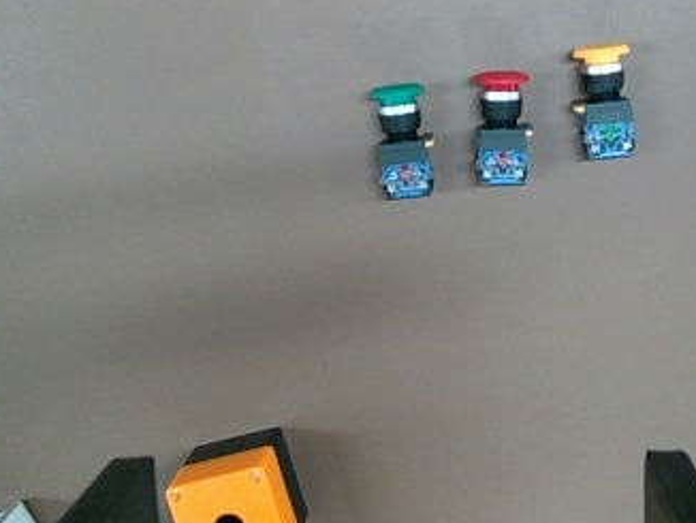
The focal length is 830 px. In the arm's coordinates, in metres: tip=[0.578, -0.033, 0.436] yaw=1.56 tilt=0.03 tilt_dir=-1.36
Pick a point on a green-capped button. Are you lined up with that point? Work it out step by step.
Green-capped button: at (402, 139)
Spot straight below the gripper: (451, 176)
Offset right in the picture ≈ -0.033 m
Offset up in the picture ≈ 0.029 m
Picture right, in the arm's axes = (cos(yaw), sin(yaw)) = (cos(1.56), sin(1.56)) = (0.011, 1.000)
Picture up, in the arm's axes = (-sin(yaw), cos(yaw)) = (-1.000, 0.011)
Move = offset right × picture right + offset up × picture up = -0.033 × (0.011, 1.000) + 0.029 × (-1.000, 0.011) = (-0.029, -0.033) m
Goal = tip + move = (0.578, -0.033) + (-0.029, -0.033) = (0.549, -0.066) m
Distance to move = √((-0.029)² + (-0.033)²) = 0.044 m
Lined up (within 0.02 m)? 0.044 ≥ 0.02, so no
